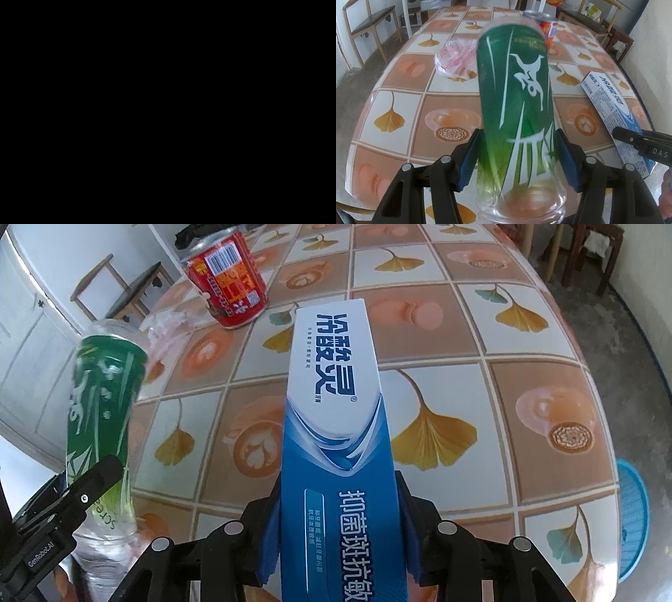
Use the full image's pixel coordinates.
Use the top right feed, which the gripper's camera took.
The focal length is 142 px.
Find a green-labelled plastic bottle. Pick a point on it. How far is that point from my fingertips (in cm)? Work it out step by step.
Where the fingertips would meet: at (515, 133), depth ≈ 13.1 cm
Green-labelled plastic bottle: at (516, 90), depth ≈ 9.5 cm
Ahead = object depth - fingertip depth = 9.5 - 13.1 = -3.6 cm
Right of the fingertips ≈ 0.0 cm
Down from the fingertips ≈ -4.0 cm
Straight-line distance = sqrt(ahead^2 + right^2 + down^2) = sqrt((-3.6)^2 + 0.0^2 + (-4.0)^2) = 5.4 cm
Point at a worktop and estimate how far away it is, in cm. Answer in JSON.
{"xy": [401, 83], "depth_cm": 17.4}
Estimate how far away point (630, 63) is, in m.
1.203
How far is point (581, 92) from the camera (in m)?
0.237
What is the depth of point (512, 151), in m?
0.084
